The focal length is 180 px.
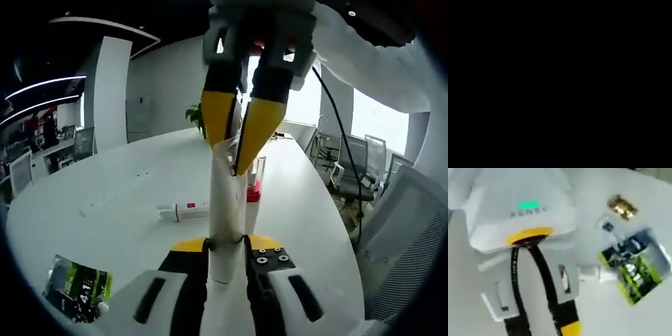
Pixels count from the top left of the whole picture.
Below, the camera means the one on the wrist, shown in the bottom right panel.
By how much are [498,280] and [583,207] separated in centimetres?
28.8

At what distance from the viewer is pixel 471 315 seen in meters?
0.261

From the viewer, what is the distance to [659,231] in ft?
1.274

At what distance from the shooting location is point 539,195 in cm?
8.7

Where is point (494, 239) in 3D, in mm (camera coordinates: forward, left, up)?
(93, 35, 8)

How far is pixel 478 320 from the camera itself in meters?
0.259

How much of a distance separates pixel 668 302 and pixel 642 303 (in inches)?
2.62

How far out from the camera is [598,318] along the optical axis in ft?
0.926

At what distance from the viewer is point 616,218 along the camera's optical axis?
0.383m

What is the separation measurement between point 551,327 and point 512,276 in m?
0.159

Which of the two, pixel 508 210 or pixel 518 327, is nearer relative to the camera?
pixel 508 210

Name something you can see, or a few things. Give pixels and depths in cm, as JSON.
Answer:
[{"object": "sachet", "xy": [637, 265], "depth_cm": 33.2}]

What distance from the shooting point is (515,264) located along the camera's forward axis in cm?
14.8

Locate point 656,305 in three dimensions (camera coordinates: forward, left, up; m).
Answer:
(0.305, -0.188, -0.097)

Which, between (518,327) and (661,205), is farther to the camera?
(661,205)

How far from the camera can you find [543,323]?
0.269 metres

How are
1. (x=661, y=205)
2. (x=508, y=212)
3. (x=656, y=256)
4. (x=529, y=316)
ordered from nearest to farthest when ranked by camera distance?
(x=508, y=212) → (x=529, y=316) → (x=656, y=256) → (x=661, y=205)

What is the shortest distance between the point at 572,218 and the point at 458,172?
69 millimetres
